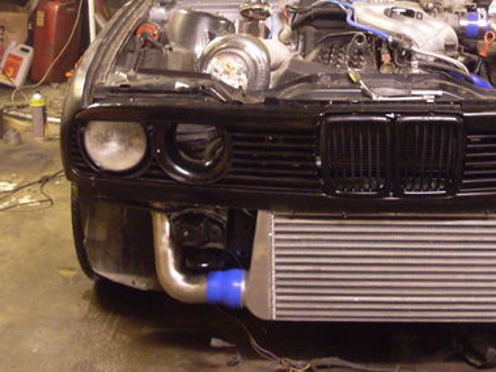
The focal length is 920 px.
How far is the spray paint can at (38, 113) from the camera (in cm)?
412.0
